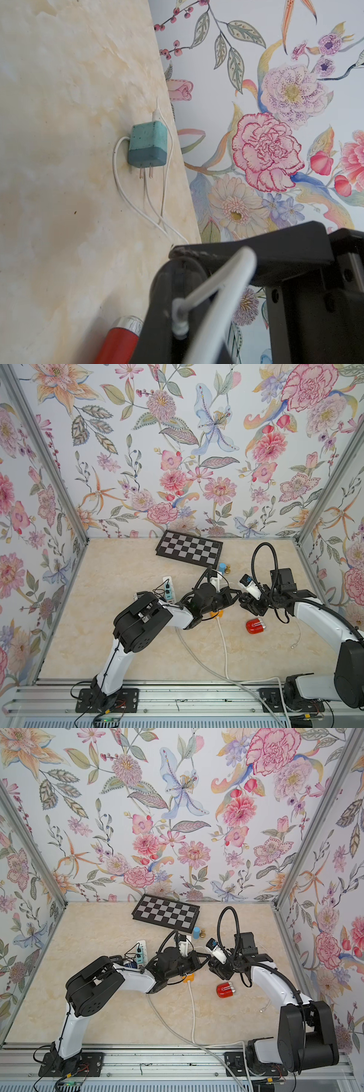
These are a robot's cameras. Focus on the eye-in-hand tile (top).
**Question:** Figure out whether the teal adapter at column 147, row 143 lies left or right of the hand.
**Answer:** left

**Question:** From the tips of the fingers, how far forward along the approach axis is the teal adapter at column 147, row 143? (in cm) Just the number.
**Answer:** 19.4

